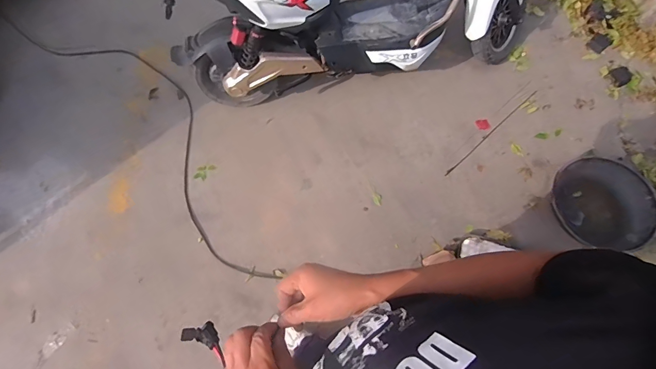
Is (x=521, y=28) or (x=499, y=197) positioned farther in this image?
(x=521, y=28)

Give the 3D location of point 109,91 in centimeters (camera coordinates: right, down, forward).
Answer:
(-104.7, -44.4, 179.8)

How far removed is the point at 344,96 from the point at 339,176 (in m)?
0.37

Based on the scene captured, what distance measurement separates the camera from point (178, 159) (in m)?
1.68

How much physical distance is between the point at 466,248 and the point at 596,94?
98.9 centimetres

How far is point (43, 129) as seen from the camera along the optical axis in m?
1.75

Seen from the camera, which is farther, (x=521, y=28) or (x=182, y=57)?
(x=521, y=28)

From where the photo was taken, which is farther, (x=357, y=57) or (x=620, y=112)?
(x=620, y=112)

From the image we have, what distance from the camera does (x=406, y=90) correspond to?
1.67m

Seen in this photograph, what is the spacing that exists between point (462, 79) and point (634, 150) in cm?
78.8

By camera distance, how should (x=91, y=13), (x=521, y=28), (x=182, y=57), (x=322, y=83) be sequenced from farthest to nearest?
1. (x=91, y=13)
2. (x=521, y=28)
3. (x=322, y=83)
4. (x=182, y=57)

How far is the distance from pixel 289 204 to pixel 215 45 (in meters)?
0.69

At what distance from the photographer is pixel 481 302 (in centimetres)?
32.6

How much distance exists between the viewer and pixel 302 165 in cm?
160.5

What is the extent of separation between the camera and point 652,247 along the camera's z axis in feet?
4.46

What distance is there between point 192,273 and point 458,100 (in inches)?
54.19

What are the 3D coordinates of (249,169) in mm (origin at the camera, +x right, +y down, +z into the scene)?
(-343, -67, 1645)

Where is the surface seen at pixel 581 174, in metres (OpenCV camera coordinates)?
(1.010, -0.040, 1.477)

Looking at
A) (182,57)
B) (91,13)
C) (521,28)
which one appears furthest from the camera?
(91,13)

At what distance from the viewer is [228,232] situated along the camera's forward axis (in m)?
1.56

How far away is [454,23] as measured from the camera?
5.225 ft

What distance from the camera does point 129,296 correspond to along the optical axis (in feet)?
4.88

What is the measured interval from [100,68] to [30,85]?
0.34 m
